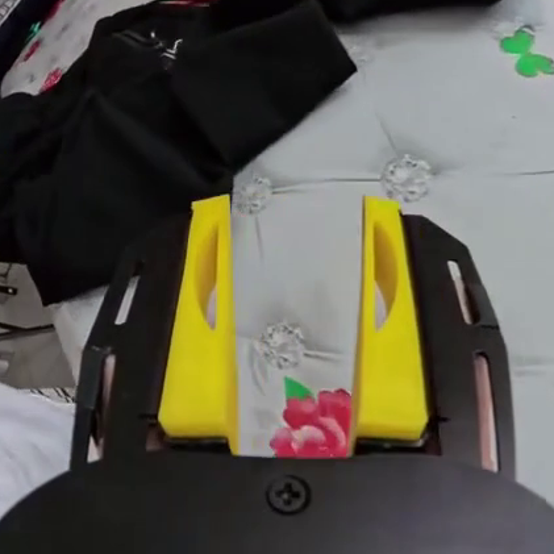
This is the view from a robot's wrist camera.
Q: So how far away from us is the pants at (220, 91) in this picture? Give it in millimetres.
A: 285 millimetres.
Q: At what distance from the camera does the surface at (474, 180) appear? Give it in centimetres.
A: 22.1 centimetres.
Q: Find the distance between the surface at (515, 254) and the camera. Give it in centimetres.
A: 20.5 centimetres.
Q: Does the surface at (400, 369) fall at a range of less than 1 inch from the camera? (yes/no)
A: No.
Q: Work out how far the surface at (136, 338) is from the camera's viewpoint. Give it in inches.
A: 3.1 inches.
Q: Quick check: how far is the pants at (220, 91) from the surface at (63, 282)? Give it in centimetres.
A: 25.0 centimetres.
